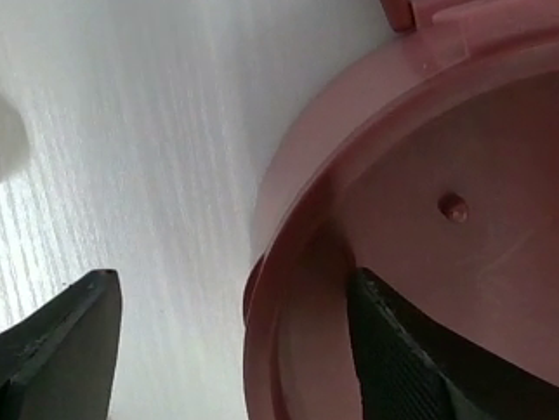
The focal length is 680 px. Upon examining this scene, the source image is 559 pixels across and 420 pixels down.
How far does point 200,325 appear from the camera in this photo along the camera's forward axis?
0.729ft

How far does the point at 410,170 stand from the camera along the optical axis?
0.139 m

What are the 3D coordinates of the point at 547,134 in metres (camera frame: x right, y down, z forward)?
(0.052, -0.015, 0.137)

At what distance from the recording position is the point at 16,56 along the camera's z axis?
19.3 cm

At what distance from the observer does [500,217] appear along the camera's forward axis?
0.473ft

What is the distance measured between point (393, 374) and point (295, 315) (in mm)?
43

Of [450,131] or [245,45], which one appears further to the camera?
[245,45]

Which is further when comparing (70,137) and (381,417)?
(70,137)

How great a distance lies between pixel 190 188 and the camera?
207 millimetres

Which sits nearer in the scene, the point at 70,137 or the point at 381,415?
the point at 381,415

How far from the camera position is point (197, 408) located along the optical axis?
9.15 inches

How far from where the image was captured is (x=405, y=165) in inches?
5.45

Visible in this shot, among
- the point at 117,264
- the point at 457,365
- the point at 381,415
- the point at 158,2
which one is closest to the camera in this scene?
the point at 457,365

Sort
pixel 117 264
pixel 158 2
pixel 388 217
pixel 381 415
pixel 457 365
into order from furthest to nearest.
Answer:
pixel 117 264 → pixel 158 2 → pixel 388 217 → pixel 381 415 → pixel 457 365

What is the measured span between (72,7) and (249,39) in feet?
0.169

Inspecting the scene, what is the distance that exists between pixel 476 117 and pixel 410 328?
0.048 metres

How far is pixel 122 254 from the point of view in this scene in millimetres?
214

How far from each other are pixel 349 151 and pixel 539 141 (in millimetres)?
38

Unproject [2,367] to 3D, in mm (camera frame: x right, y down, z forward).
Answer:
(-38, 21, 89)

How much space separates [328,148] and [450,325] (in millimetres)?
47

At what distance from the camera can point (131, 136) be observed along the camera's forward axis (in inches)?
7.93

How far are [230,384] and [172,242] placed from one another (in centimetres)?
5.4

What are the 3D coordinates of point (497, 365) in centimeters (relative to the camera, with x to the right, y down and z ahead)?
(3.0, 2.1, 9.5)
